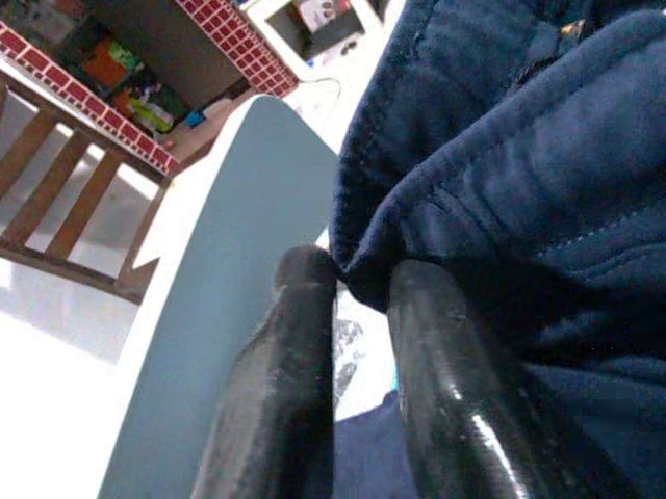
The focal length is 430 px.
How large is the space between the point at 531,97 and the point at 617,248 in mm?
34

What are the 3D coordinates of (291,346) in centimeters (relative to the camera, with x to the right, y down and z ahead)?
(-0.6, 1.4, 6.3)

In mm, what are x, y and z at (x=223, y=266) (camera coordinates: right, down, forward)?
(-82, 13, 307)

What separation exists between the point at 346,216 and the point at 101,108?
124.5 cm

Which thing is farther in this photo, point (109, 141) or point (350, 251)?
point (109, 141)

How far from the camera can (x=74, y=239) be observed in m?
0.925

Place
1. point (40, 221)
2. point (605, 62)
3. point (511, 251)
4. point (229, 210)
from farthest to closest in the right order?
point (40, 221) > point (229, 210) > point (511, 251) > point (605, 62)

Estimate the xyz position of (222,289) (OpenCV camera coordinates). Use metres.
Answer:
(-0.082, 0.029, 0.303)

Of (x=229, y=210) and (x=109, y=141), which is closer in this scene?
(x=229, y=210)

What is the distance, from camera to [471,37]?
102 millimetres

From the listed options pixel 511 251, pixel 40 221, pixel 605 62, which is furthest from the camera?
pixel 40 221

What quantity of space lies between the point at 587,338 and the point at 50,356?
105.8cm

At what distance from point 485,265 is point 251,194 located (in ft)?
0.895

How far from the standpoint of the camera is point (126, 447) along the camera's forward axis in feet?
0.751

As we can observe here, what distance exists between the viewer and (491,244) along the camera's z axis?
90 mm

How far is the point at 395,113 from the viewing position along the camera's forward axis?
100mm

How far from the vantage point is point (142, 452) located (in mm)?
234

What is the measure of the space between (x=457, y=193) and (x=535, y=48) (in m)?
0.050

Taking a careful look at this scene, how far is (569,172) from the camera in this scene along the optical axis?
0.247 ft

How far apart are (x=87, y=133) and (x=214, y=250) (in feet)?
2.998

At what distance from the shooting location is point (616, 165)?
7.2 centimetres

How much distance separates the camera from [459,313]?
68 millimetres

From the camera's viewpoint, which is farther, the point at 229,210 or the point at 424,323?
the point at 229,210
